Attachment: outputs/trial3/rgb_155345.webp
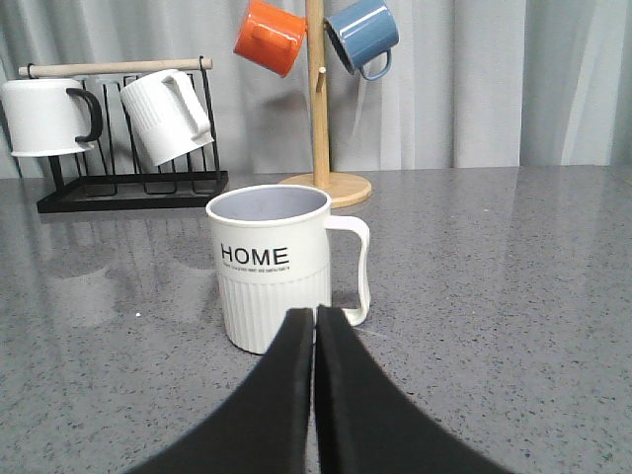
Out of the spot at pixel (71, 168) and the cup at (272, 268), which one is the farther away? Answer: the spot at pixel (71, 168)
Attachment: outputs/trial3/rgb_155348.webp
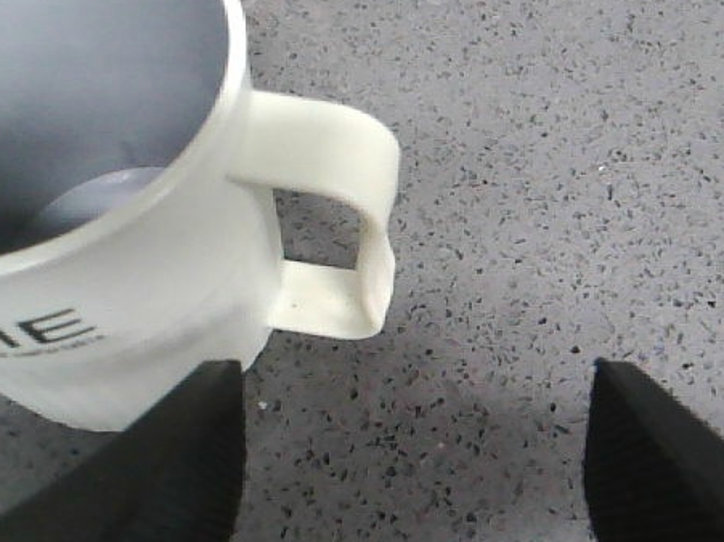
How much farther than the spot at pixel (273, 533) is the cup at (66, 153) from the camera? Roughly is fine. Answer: 3 cm
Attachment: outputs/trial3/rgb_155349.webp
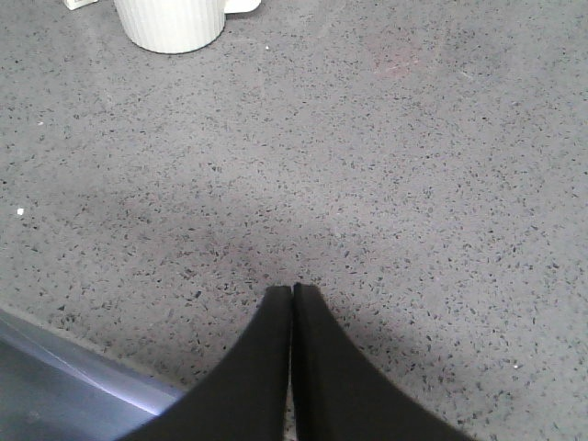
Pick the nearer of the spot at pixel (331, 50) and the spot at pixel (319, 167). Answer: the spot at pixel (319, 167)
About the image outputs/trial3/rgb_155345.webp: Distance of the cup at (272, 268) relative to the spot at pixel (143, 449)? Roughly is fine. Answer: 12 cm
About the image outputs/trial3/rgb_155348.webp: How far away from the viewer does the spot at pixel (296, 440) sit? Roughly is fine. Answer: 20 cm
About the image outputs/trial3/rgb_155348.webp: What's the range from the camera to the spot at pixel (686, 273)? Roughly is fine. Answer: 22 cm
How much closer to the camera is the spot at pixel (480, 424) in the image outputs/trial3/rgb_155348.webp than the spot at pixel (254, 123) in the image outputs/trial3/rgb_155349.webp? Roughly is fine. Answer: 10 cm
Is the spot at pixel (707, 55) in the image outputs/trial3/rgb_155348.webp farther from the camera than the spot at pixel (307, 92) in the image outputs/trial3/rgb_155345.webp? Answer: no
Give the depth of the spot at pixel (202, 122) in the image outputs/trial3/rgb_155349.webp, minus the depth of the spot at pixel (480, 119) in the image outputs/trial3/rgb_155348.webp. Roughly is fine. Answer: 6 cm
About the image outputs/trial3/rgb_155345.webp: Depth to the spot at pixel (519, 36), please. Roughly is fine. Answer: 65 cm
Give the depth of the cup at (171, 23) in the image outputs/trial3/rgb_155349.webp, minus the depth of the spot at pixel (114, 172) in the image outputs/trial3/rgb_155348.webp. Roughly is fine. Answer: 7 cm
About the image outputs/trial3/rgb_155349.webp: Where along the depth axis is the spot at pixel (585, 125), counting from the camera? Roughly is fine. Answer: 31 cm
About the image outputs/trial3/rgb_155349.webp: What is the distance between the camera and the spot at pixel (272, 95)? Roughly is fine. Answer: 31 cm
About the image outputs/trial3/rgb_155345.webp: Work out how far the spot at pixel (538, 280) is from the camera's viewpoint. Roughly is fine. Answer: 41 cm
